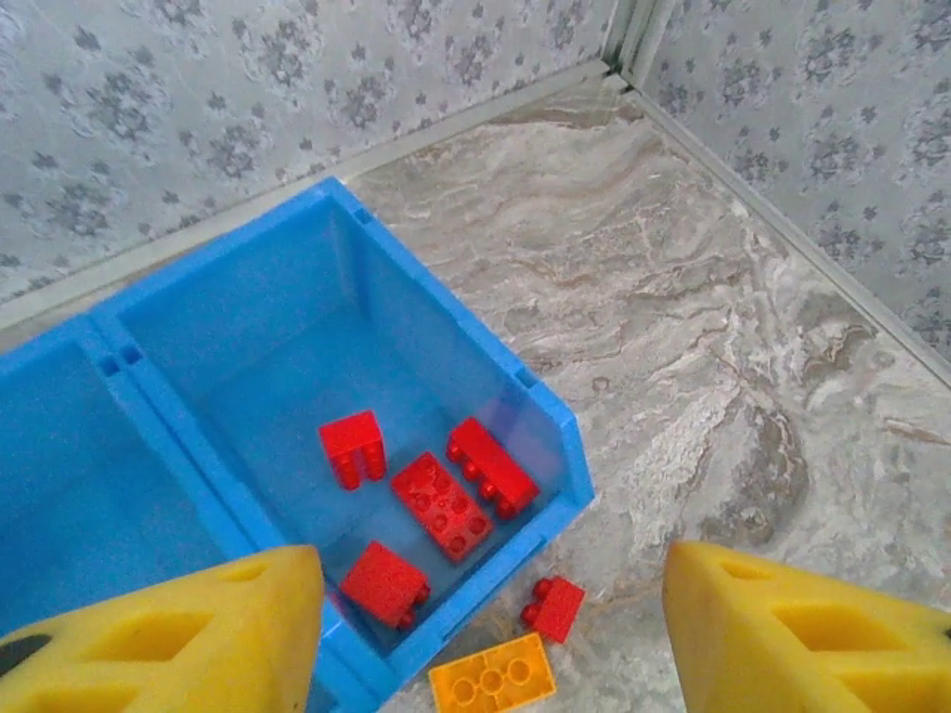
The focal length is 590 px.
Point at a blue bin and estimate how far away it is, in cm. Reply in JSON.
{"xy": [305, 320], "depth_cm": 41.3}
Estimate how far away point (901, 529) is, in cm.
39.9
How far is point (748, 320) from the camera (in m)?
0.469
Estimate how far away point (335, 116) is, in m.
0.487
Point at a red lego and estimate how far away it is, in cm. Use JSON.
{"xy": [437, 501], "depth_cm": 35.5}
